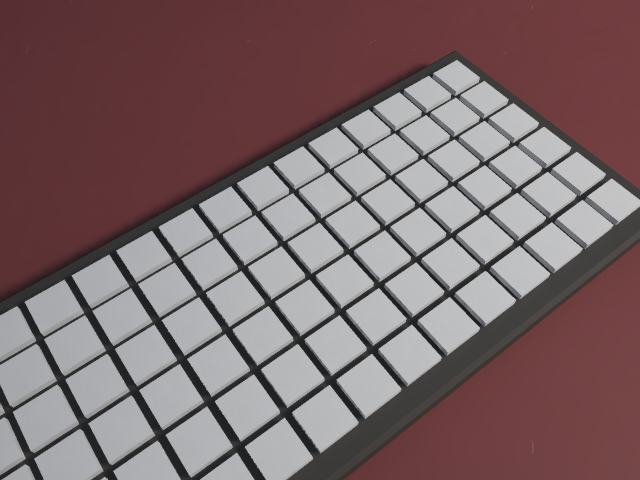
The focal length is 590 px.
distance camera the keyboard at <311, 294>
(in cm) Answer: 22.4
How far from the camera would you say point <182, 158> is, in cm? Answer: 28.4
what is distance of point <557, 121> to the camera
(in cm) Answer: 29.5
